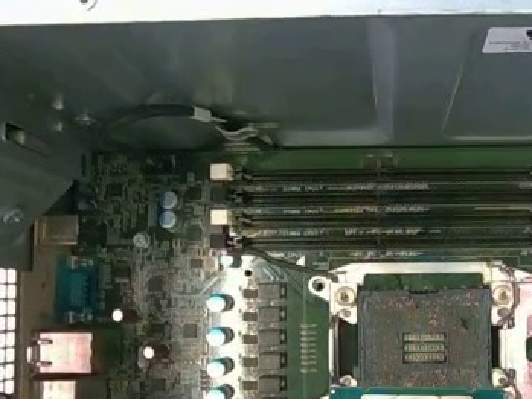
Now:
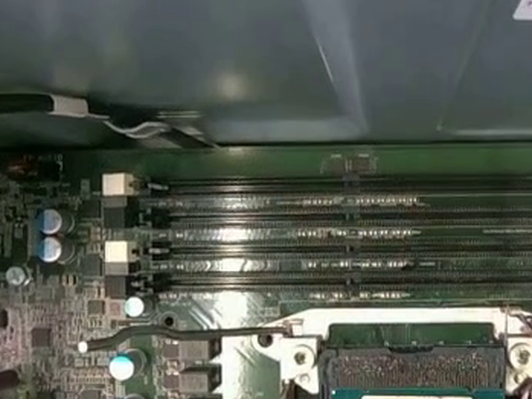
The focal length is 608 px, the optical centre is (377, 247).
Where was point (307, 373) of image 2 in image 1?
[348, 310]
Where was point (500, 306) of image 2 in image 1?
[487, 261]
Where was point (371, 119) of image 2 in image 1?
[394, 130]
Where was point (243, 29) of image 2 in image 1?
[337, 58]
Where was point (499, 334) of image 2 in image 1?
[486, 281]
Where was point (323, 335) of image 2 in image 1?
[360, 282]
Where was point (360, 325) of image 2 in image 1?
[387, 274]
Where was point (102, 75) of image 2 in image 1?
[239, 89]
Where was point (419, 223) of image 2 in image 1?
[428, 202]
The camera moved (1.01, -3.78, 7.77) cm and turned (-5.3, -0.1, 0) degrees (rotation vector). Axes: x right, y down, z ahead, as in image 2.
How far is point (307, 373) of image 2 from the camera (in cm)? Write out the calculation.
Same point in image 1: (348, 310)
Lens distortion: small
Without the rotation = (348, 310) rotated by (5.3, 0.1, 0) degrees = (349, 254)
Disparity in y = 254 - 373 = -119 px
Pixels from centre = 254 - 247 = 7 px
Depth = (focal length * move down - pixels from centre * move ahead) / disparity = (608 * (-3.78) - 7 * 7.77) / (-119) = (-2298.24 - 54.39) / (-119) = -2352.63 / (-119) = 19.8 cm
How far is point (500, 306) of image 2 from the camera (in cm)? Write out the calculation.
Same point in image 1: (487, 261)
Lens distortion: small
Without the rotation = (487, 261) rotated by (5.3, 0.1, 0) degrees = (488, 205)
Disparity in y = 205 - 306 = -101 px
Pixels from centre = 205 - 247 = -42 px
Depth = (focal length * move down - pixels from centre * move ahead) / disparity = (608 * (-3.78) - (-42) * 7.77) / (-101) = (-2298.24 - (-326.34)) / (-101) = -1971.9 / (-101) = 19.5 cm
